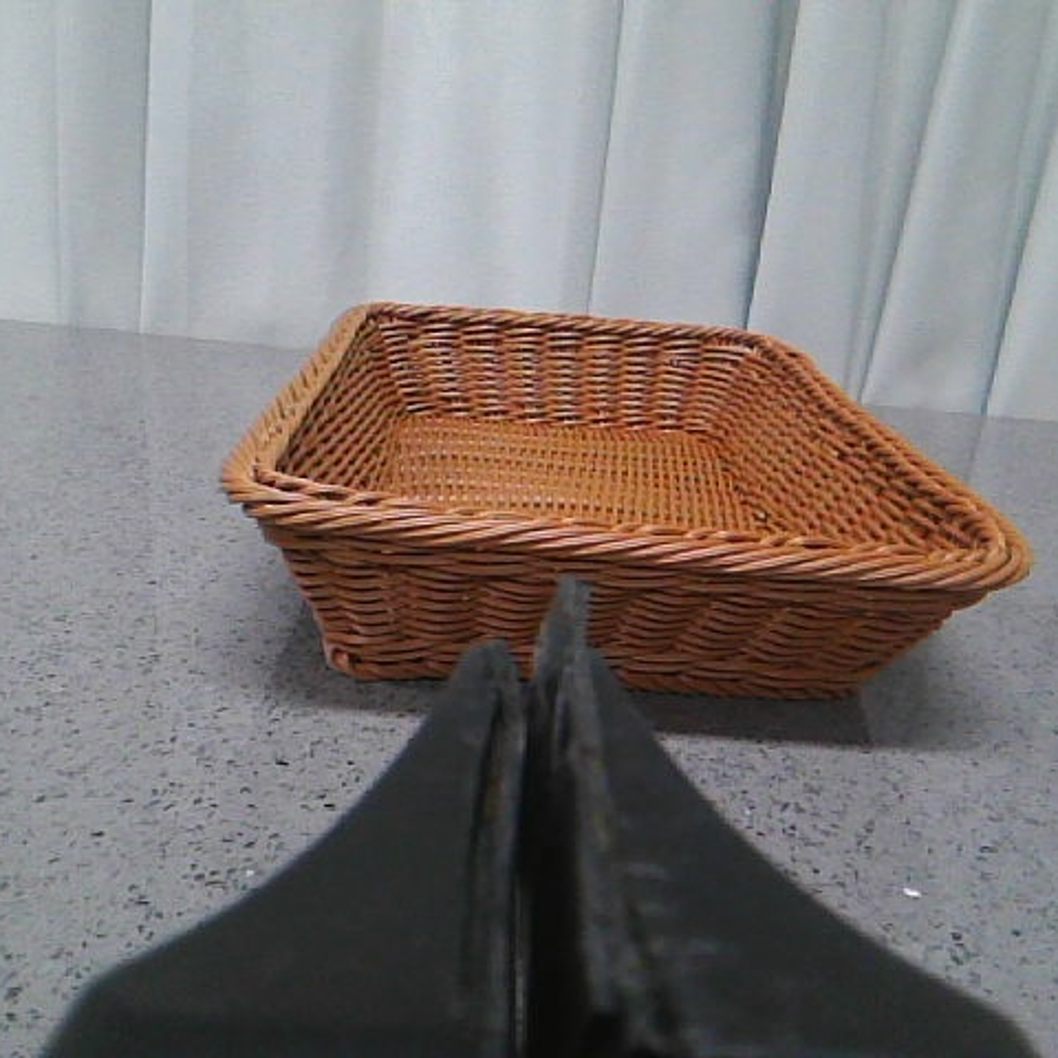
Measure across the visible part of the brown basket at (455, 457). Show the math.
Real size ~ 24.0 cm
Edges: (225, 484), (1004, 519)
Size in the image = sqrt((1004 - 225)**2 + (519 - 484)**2) = 780 px
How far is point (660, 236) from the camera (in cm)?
76.0
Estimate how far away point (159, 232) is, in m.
0.753
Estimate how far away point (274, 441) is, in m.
0.344
